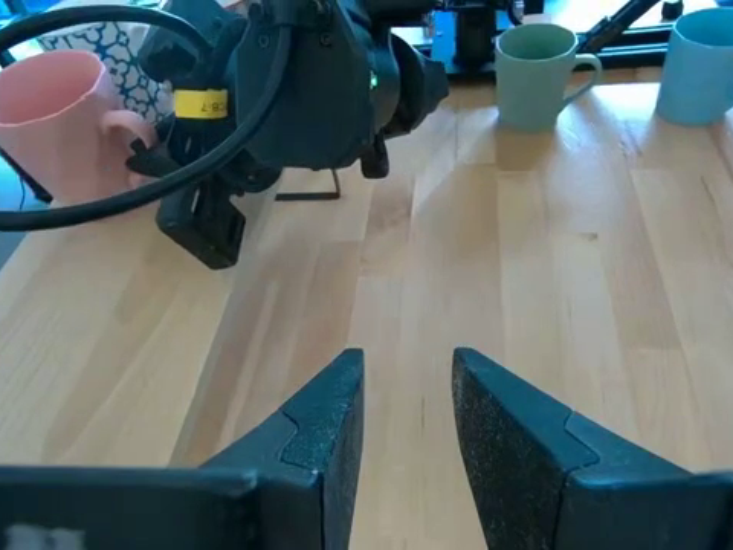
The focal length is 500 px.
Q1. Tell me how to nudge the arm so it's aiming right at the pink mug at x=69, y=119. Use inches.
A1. You'd go 7.9 inches left and 1.8 inches up.

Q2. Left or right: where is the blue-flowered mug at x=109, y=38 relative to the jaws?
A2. That's left.

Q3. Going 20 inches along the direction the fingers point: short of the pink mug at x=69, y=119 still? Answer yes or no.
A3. no

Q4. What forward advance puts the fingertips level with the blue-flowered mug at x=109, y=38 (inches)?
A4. 12.8 inches forward.

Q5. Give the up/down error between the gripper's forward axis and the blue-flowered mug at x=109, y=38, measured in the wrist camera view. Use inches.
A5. I'd say 4.0 inches up.

